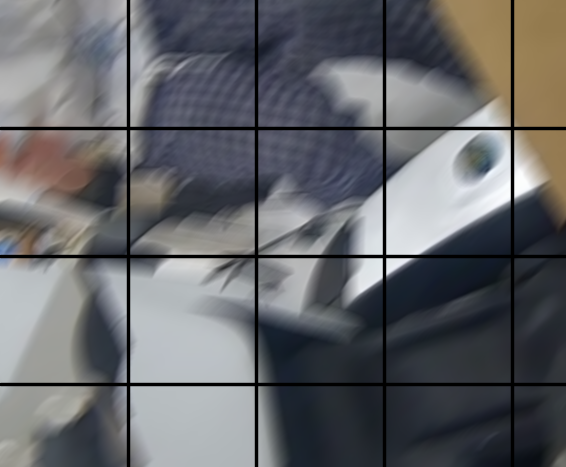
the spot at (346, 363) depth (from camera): 59.9 cm
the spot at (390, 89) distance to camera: 110.7 cm
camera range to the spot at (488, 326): 59.2 cm
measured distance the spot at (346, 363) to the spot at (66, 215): 71.4 cm
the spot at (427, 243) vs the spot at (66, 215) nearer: the spot at (427, 243)
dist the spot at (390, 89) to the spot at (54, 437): 111.9 cm
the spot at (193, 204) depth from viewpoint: 100.0 cm
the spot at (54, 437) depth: 7.9 cm
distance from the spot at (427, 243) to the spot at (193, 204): 52.6 cm
